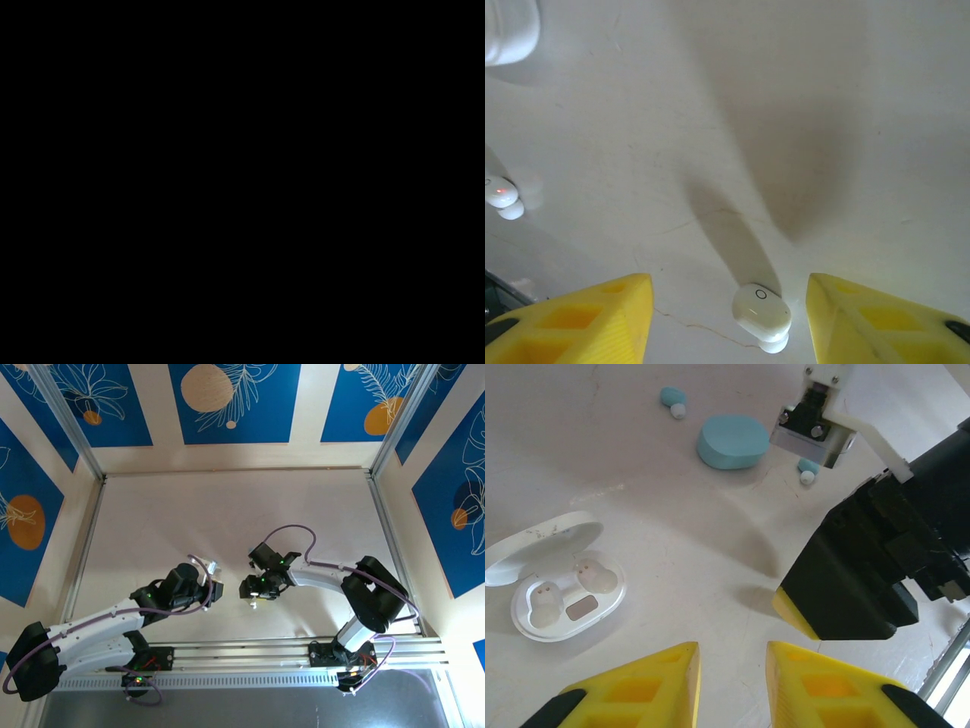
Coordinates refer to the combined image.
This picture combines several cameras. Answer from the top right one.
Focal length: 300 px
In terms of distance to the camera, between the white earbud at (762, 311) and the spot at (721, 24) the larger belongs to the white earbud at (762, 311).
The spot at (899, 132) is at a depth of 0.070 m.
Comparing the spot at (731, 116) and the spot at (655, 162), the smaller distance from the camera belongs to the spot at (731, 116).
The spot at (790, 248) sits 0.098 m from the camera.
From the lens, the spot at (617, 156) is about 0.119 m away.
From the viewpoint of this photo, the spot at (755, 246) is 0.104 m away.
